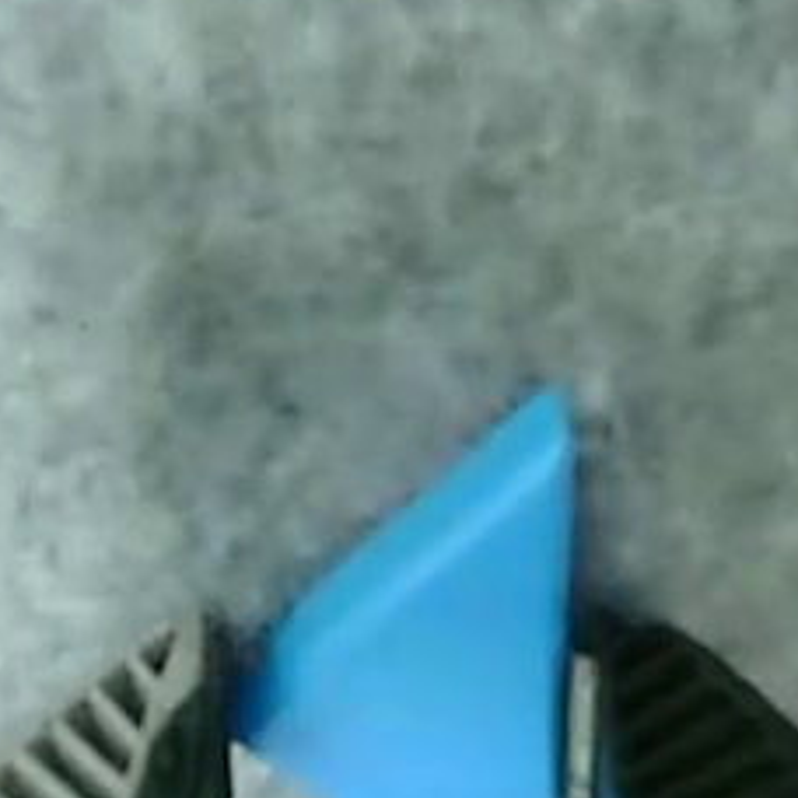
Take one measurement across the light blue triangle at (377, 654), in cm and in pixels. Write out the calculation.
Actual size ≈ 2.2 cm
Endpoints: (256, 649), (567, 664)
Size in the image = √((567 − 256)² + (664 − 649)²) = 311 px
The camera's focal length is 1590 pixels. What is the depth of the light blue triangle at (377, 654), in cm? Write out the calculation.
Distance from the camera = focal length × actual size ÷ size in the image = 1590 × 2.2 ÷ 311 = 11.2 cm
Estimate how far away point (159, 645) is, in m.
0.11
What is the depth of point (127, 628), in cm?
11.5
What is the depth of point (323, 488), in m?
0.11
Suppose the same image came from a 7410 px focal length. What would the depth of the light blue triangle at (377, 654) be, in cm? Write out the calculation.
Distance from the camera = focal length × actual size ÷ size in the image = 7410 × 2.2 ÷ 311 = 52.4 cm
